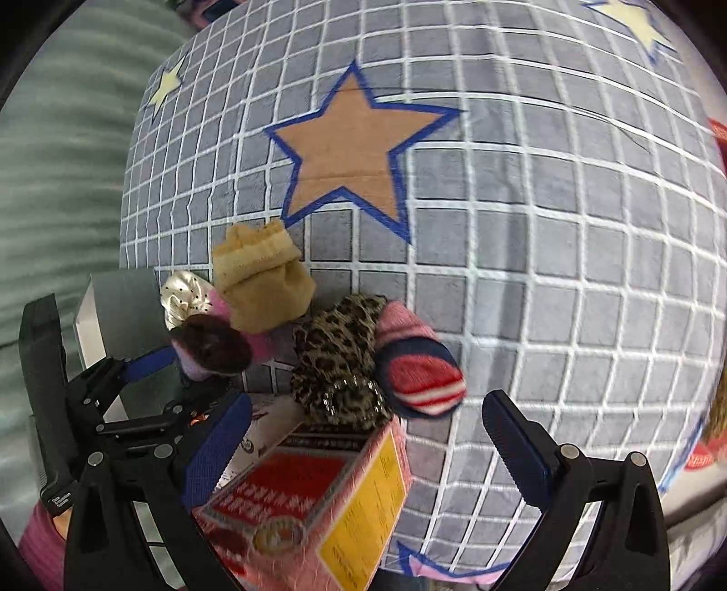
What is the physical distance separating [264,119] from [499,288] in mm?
234

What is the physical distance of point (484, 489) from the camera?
17.8cm

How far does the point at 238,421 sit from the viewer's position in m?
0.092

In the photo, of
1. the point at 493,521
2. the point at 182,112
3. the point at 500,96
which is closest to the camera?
the point at 500,96

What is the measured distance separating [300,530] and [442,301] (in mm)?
149

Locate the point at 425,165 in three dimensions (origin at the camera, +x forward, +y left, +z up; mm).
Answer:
(160, -38, 93)

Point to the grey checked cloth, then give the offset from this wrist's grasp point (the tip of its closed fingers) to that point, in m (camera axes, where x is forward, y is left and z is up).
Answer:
(545, 272), offset (0.016, -0.108, 0.060)

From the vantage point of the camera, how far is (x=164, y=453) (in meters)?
0.061

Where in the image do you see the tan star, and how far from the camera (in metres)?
(350, 150), 0.175 metres

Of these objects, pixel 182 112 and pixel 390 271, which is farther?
pixel 182 112

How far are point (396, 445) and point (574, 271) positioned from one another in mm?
167

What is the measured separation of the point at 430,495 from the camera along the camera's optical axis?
194 millimetres

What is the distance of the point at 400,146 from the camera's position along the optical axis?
0.163 m

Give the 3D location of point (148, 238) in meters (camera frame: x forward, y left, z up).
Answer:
(0.280, 0.288, 0.095)

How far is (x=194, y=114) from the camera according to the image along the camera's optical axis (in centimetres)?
22.4

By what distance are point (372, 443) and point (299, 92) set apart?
271mm

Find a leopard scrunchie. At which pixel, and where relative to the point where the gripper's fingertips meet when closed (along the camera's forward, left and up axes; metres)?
(336, 358), offset (0.019, 0.017, 0.011)

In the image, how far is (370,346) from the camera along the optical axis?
146mm

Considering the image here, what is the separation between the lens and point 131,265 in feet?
1.008

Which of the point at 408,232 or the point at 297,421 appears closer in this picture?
the point at 408,232
